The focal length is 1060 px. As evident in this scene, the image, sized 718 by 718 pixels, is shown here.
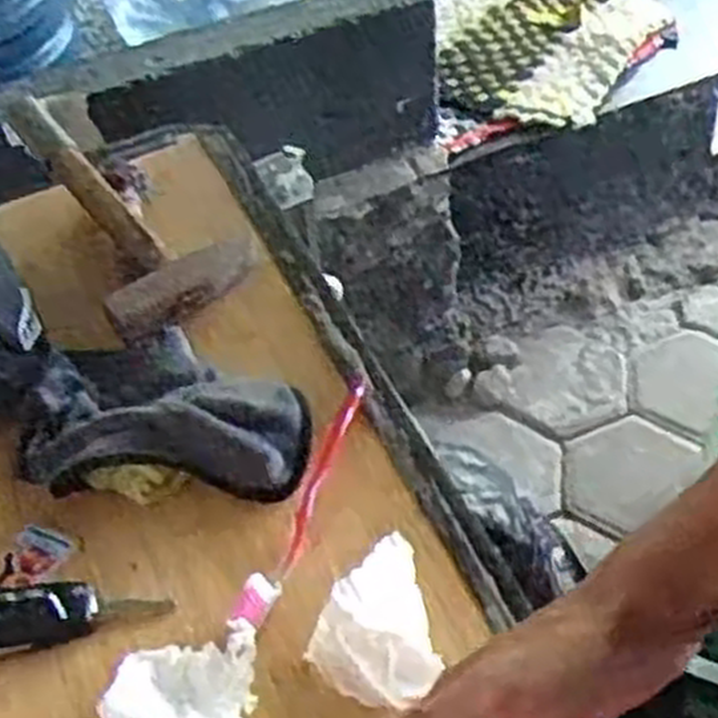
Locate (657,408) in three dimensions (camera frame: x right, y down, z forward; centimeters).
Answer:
(44.7, 7.5, 157.4)

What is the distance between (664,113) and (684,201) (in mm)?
187

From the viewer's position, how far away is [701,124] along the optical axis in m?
1.675

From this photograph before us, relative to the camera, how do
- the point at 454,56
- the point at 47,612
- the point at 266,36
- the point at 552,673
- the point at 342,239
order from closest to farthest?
the point at 552,673, the point at 47,612, the point at 266,36, the point at 342,239, the point at 454,56

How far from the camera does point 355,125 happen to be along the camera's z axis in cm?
131.8

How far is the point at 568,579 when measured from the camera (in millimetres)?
1051

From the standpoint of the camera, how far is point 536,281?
5.604ft

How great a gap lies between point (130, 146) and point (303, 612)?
445 mm

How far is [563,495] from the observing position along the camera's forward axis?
4.893 feet

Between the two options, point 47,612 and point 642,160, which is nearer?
point 47,612

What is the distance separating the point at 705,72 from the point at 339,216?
0.701m

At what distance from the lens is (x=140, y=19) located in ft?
4.702

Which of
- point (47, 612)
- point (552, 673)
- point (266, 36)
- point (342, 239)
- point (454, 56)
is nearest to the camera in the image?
point (552, 673)

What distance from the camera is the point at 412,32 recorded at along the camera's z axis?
1.243 meters

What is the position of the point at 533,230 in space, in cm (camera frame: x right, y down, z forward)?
(27.6, -20.2, 167.0)

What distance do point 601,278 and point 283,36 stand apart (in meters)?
0.767

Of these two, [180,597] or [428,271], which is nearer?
[180,597]

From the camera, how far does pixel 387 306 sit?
1.461m

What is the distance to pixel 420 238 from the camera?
1.392 m

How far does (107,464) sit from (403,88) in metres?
0.791

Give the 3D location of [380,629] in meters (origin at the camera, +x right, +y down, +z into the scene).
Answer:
(0.012, 0.144, 0.561)

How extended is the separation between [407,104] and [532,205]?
0.378 m

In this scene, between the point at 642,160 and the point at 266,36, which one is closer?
the point at 266,36
